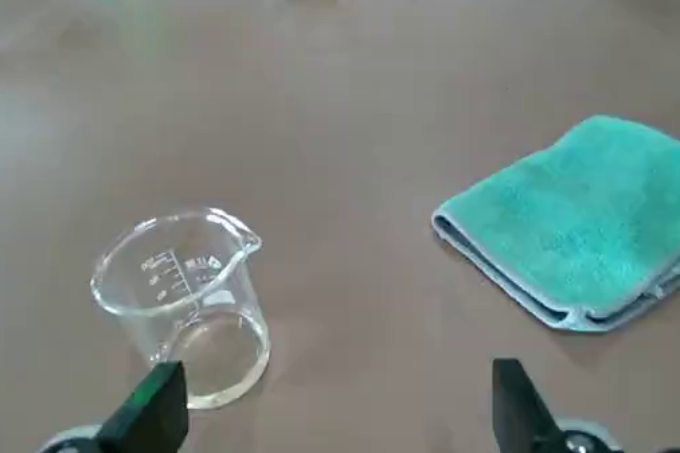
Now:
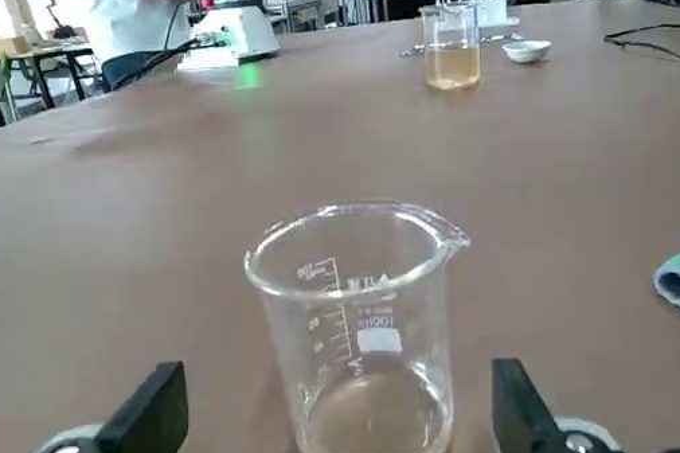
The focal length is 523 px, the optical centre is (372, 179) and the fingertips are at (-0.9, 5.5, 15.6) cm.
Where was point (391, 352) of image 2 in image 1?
[227, 304]
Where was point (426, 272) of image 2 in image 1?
[229, 272]
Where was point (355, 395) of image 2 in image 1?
[200, 341]
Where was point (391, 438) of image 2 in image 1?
[225, 370]
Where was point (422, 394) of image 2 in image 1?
[249, 333]
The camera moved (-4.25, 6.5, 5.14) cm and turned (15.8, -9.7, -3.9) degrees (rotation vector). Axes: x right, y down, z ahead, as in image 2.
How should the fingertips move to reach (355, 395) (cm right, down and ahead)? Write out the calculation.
In image 1: (200, 341)
Lens distortion: small
Corrected for the turn = (200, 341) rotated by (-15.8, 9.7, 3.9) degrees = (262, 496)
Parallax in y = 496 - 395 = 101 px
Pixels from centre = 496 - 179 = 317 px
Depth = (focal length * move down - pixels from centre * move ahead) / parallax = (523 * 6.5 - 317 * 5.14) / 101 = (3399.5 - 1629.38) / 101 = 1770.12 / 101 = 17.5 cm
Right of the camera = (x - centre x) * depth / focal length = (355 - 372) * 17.5 / 523 = -0.6 cm
Down from the camera = (y - centre y) * depth / focal length = (395 - 179) * 17.5 / 523 = 7.2 cm
Offset = (right, down, depth) - fingertips = (-0.6, 7.2, 17.5) - (-0.9, 5.5, 15.6) = (0.3, 1.7, 1.9) cm
Would closing now pinch that exact spot? no
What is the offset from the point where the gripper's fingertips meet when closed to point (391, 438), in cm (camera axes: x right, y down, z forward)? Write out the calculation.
In image 1: (225, 370)
Lens distortion: small
Corrected for the turn = (225, 370) rotated by (-15.8, 9.7, 3.9) degrees = (284, 536)
Parallax in x = 284 - 391 = -107 px
Pixels from centre = 284 - 372 = -88 px
Depth = (focal length * move right - pixels from centre * move ahead) / parallax = (523 * (-4.25) - (-88) * 5.14) / (-107) = (-2222.75 - (-452.32)) / (-107) = -1770.43 / (-107) = 16.5 cm
Right of the camera = (x - centre x) * depth / focal length = (391 - 372) * 16.5 / 523 = 0.6 cm
Down from the camera = (y - centre y) * depth / focal length = (438 - 179) * 16.5 / 523 = 8.2 cm
Offset = (right, down, depth) - fingertips = (0.6, 8.2, 16.5) - (-0.9, 5.5, 15.6) = (1.5, 2.7, 0.9) cm
Would closing now pinch that exact spot? no
